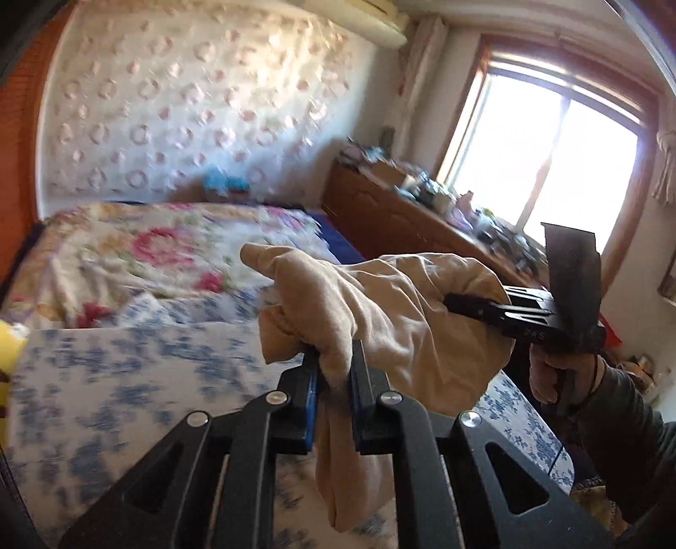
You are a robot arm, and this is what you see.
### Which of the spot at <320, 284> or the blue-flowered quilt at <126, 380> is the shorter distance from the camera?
the spot at <320, 284>

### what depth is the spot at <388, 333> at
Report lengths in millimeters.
143 mm

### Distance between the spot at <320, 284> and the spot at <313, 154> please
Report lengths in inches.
82.9 in

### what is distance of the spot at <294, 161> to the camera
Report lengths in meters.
1.871 m

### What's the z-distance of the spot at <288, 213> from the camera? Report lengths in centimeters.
134.7 cm

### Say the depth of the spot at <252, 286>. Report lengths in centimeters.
77.2 cm

